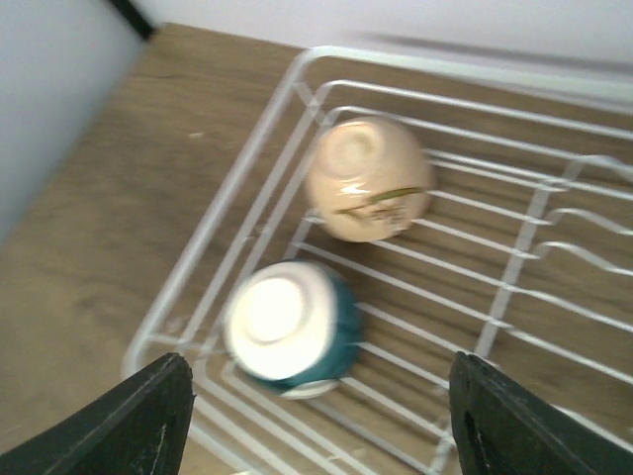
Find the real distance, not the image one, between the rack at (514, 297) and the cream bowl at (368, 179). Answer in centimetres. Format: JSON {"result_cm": 15.4}
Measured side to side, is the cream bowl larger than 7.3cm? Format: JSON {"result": true}
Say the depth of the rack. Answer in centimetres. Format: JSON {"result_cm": 31.4}
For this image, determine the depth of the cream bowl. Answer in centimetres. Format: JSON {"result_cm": 31.1}
